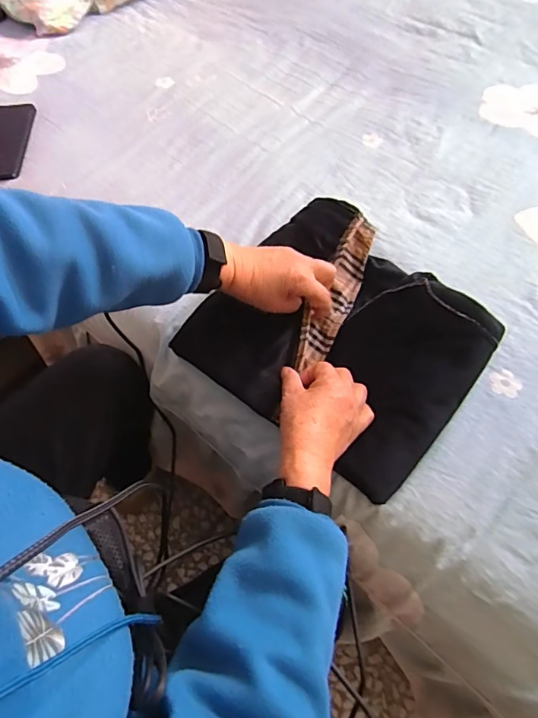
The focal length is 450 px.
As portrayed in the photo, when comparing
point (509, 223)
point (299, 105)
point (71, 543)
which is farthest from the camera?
point (299, 105)

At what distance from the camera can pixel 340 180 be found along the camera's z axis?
0.675 metres

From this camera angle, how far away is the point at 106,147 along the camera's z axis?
0.726 meters

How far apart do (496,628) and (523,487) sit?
132 millimetres

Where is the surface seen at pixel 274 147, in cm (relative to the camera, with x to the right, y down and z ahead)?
(0.9, -34.6, 73.0)

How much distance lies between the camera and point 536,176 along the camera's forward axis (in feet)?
2.217

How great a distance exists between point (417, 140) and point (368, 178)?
0.425ft

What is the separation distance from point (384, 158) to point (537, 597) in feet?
2.015

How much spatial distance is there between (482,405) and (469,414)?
0.019m

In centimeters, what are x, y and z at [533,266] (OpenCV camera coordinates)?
(34.5, -12.0, 58.1)

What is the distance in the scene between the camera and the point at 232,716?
0.268m

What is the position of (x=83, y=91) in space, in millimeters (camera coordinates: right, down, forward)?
(-335, -483, 806)

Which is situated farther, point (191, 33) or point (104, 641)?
point (191, 33)

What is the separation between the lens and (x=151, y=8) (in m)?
0.959

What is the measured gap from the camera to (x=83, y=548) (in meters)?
0.310

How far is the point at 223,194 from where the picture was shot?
2.187 feet

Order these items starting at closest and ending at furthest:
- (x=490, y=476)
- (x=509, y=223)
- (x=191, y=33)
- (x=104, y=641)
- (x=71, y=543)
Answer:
(x=104, y=641)
(x=71, y=543)
(x=490, y=476)
(x=509, y=223)
(x=191, y=33)

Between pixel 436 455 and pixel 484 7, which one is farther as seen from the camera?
pixel 484 7

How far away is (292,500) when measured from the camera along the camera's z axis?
1.189 ft

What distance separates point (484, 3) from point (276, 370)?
1.003 metres

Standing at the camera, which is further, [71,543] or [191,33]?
[191,33]

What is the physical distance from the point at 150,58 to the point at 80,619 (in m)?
0.951

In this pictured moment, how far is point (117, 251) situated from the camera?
0.363 meters
